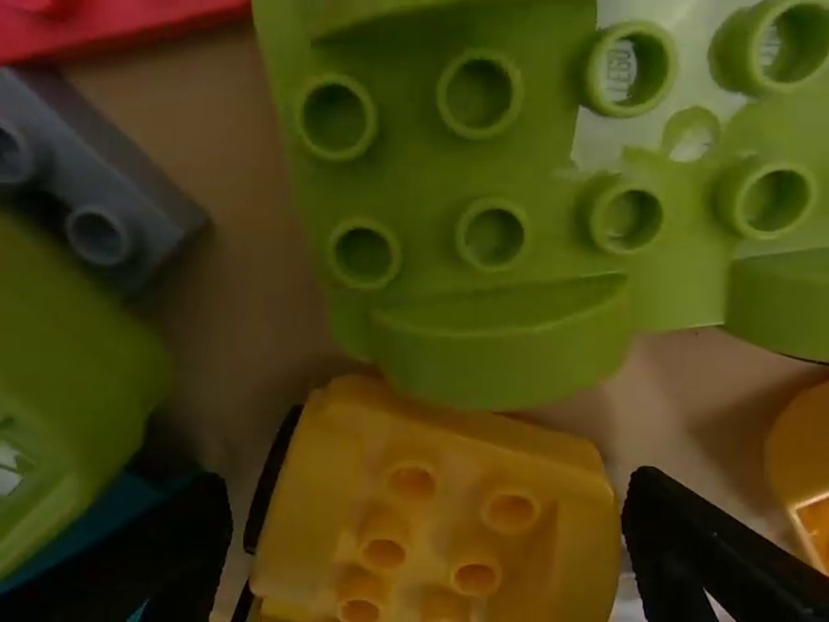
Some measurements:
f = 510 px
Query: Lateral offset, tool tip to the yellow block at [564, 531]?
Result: right by 2.2 centimetres
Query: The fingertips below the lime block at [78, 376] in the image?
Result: yes
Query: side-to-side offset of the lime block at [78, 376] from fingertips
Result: left by 4.5 centimetres
